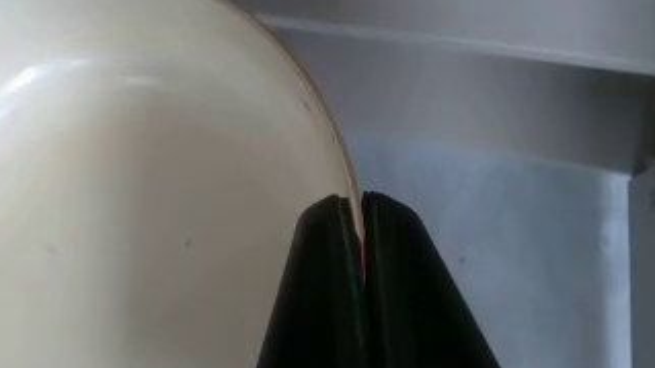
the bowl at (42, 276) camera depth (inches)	6.8
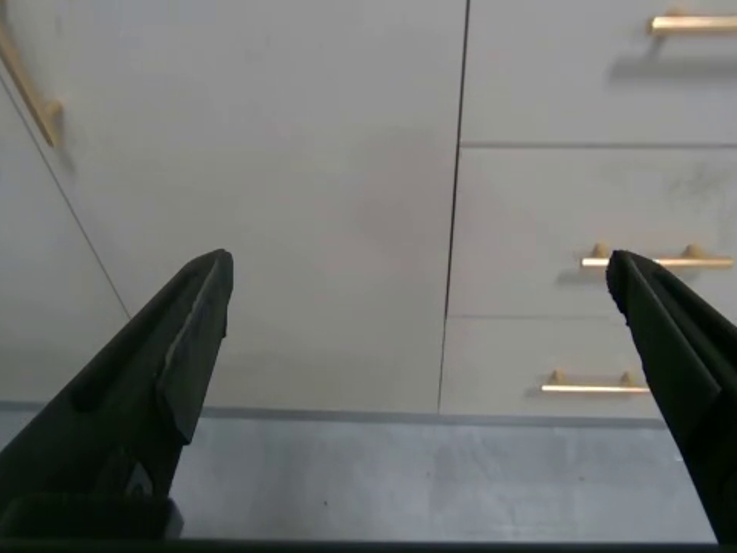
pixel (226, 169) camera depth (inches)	18.6
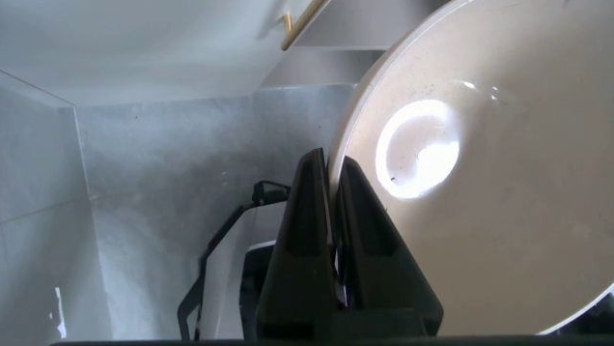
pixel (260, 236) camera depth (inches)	28.1
